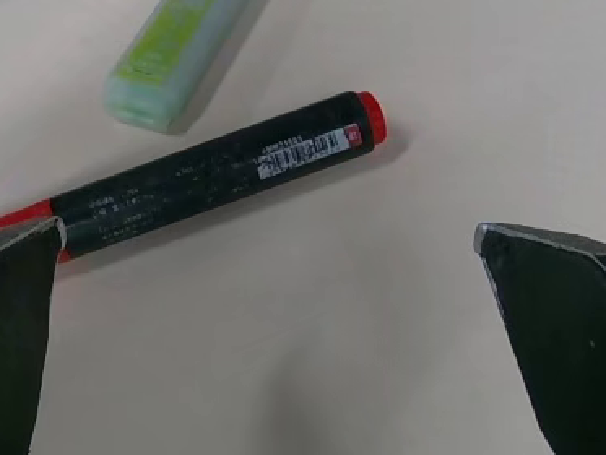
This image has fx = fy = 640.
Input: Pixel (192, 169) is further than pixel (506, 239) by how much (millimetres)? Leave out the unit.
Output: 71
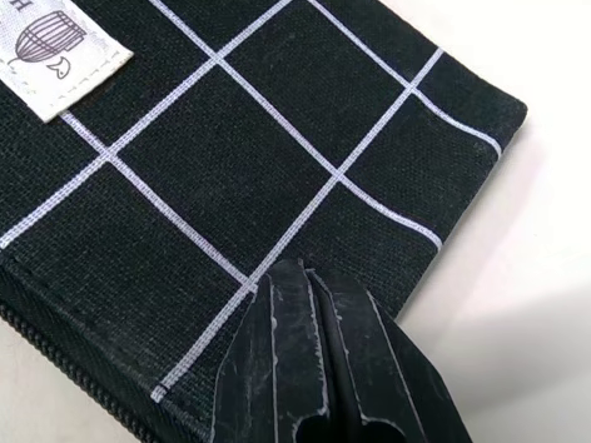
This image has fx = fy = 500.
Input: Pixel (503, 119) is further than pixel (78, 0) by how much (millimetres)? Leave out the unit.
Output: 40
